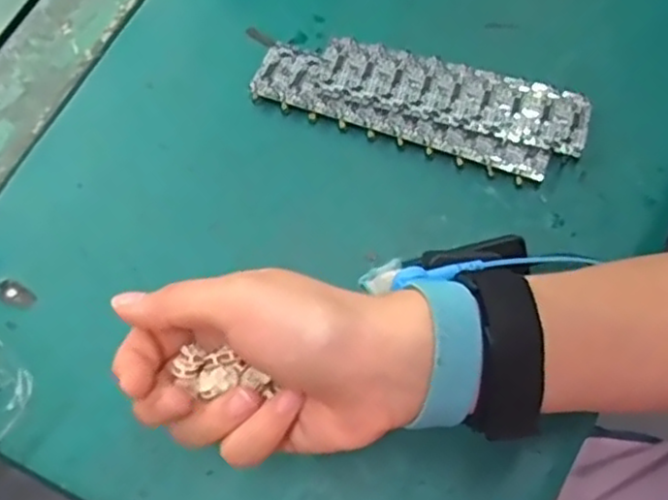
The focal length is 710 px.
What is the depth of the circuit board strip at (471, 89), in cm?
37.0
